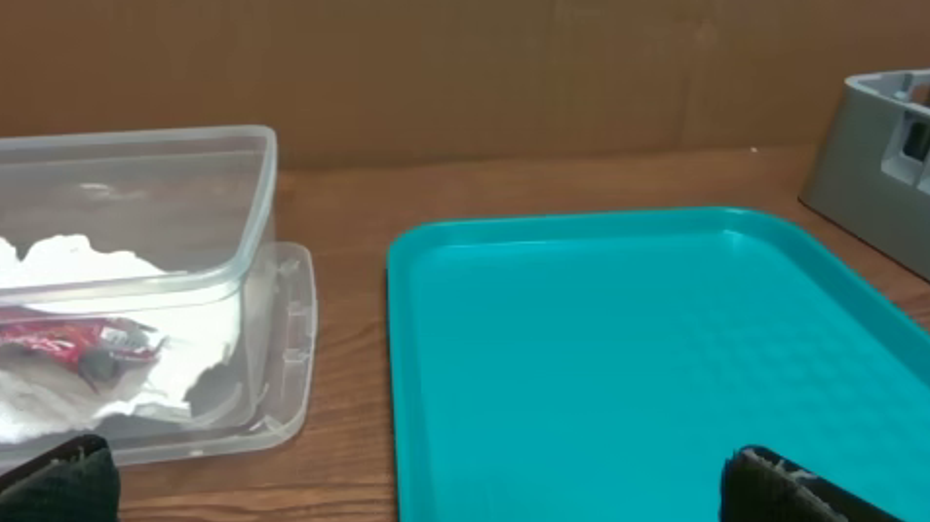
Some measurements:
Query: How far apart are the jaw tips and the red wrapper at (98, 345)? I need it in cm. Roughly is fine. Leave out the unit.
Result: 23
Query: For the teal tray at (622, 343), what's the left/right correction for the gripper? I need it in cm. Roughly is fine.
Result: 12 right
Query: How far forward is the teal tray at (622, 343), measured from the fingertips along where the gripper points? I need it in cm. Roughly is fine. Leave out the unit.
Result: 24
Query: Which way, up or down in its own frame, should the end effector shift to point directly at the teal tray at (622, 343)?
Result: down
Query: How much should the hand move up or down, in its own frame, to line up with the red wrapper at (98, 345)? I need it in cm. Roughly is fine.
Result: 9 down
